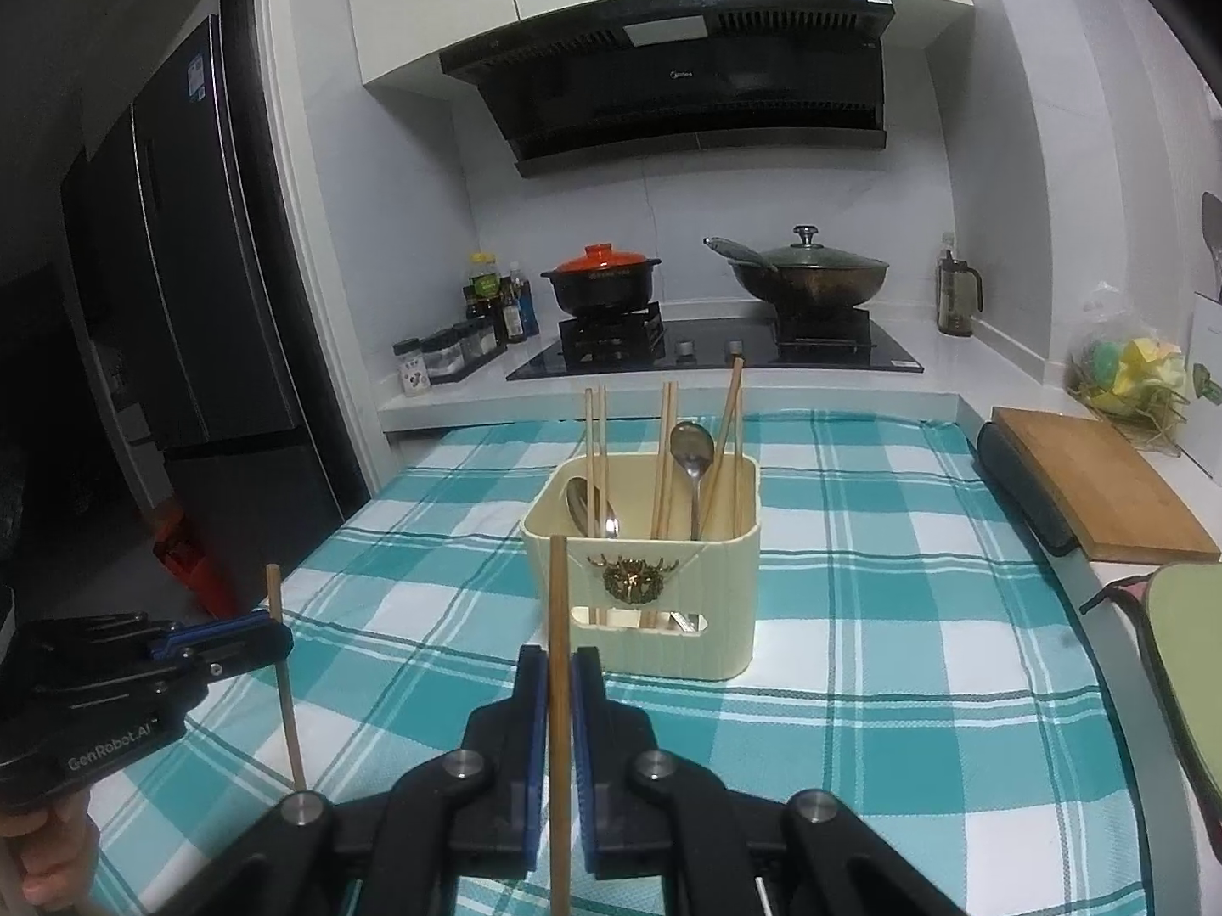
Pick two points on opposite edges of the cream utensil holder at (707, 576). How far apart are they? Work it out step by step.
Physical size: about 17.6 cm
Edge pixels: (641, 453), (641, 673)
Apparent size = 673 - 453 = 220 px
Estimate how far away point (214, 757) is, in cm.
35.5
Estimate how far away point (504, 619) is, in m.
0.465
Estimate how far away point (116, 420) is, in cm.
195.9
